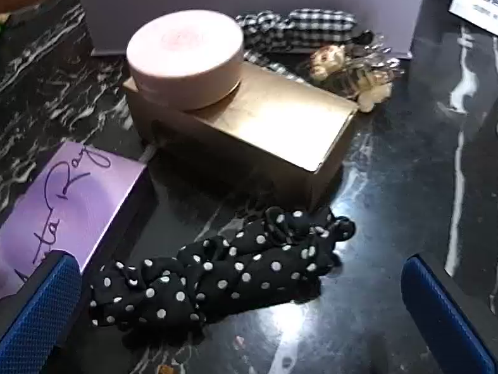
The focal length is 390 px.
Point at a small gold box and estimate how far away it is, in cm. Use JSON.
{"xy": [279, 136], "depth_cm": 14.9}
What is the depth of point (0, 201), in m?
0.176
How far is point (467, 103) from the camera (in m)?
0.215
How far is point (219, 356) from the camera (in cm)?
12.8
